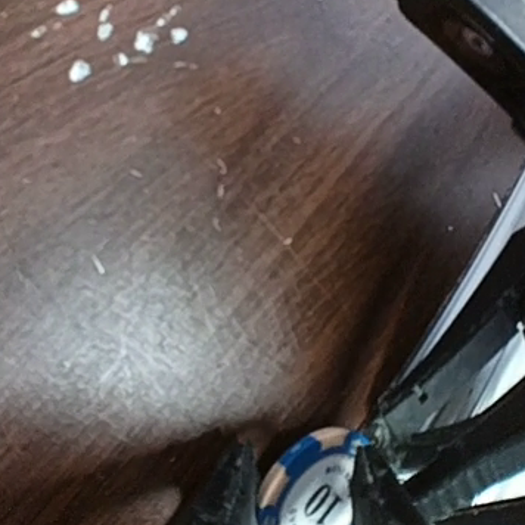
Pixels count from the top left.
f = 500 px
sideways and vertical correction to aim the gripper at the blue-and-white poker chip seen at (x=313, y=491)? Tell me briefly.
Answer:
You'd go 0.2 cm to the right and 1.3 cm down.
